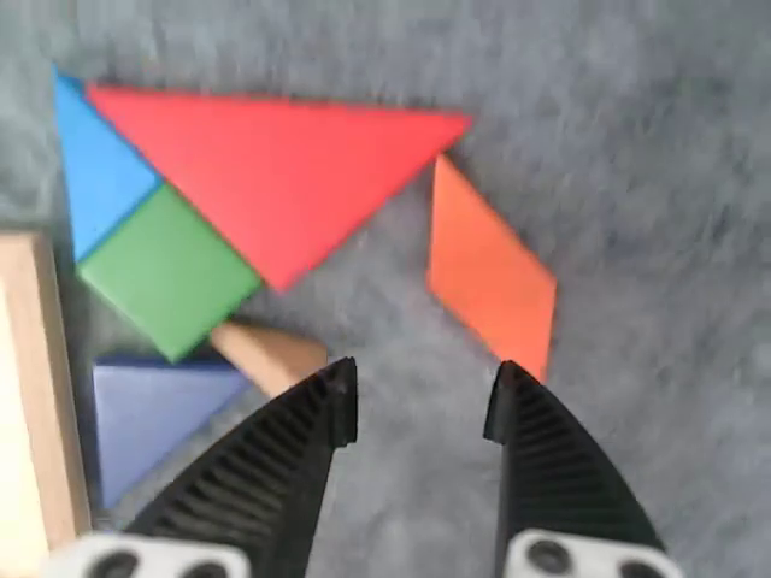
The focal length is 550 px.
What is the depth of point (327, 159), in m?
0.15
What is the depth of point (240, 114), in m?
0.14
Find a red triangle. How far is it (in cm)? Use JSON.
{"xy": [278, 169], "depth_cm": 14.8}
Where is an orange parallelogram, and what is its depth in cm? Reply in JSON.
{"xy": [493, 277], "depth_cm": 15.8}
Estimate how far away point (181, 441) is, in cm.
16.8
